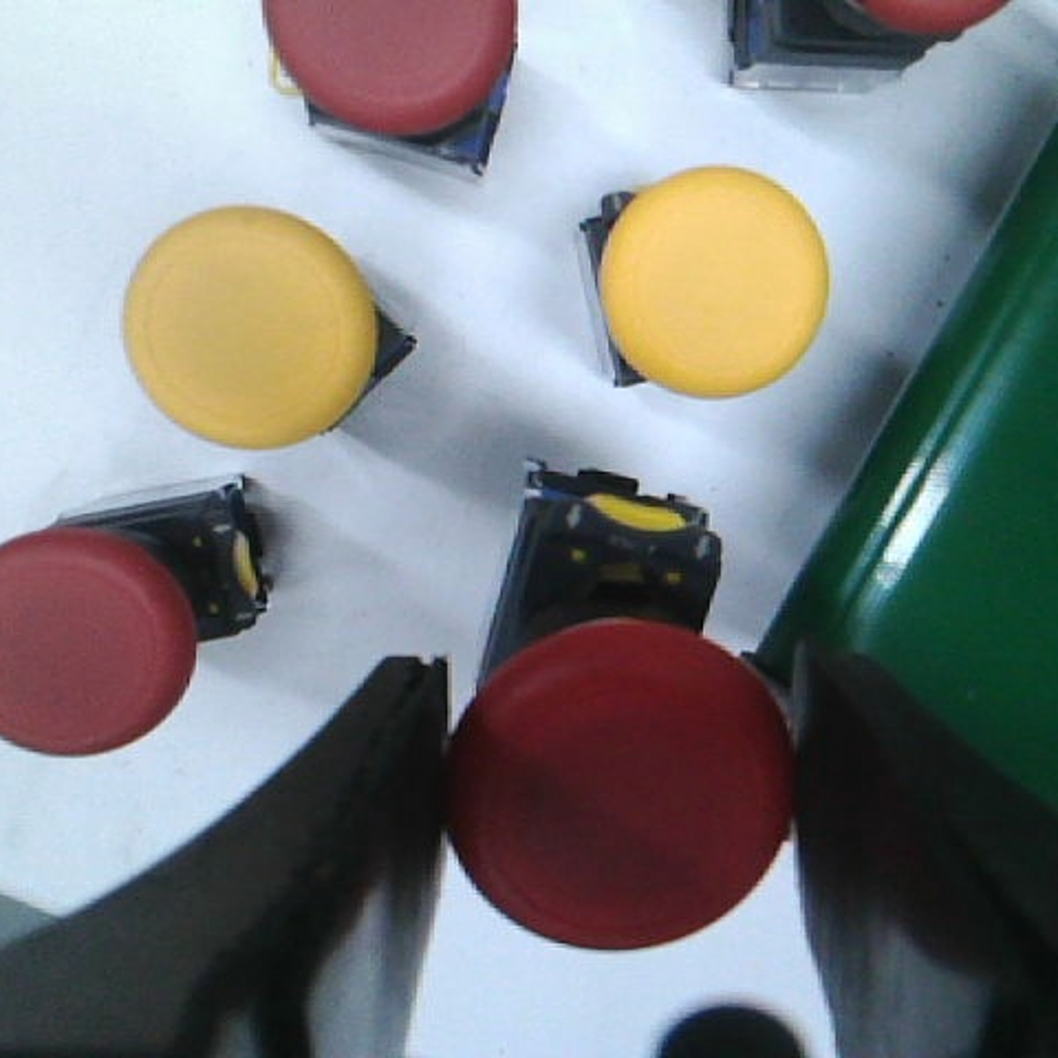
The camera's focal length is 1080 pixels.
From the camera's view, which side of the dark red button located at 622,754 should I push, left or right, to slide it away from the yellow button located at 250,314? left
Sliding the dark red button located at 622,754 away from the yellow button located at 250,314? Push it left or right, as the camera sees it? right
Rejecting the object shown lower in the frame, which of the yellow button located at 250,314 or the dark red button located at 622,754 would be chosen? the yellow button
To focus on the yellow button located at 250,314 instead of the dark red button located at 622,754, should a photographer set the lens nearer or farther? farther
Would the dark red button located at 622,754 need a longer hook than the yellow button located at 250,314 to pull it in to the camera? no
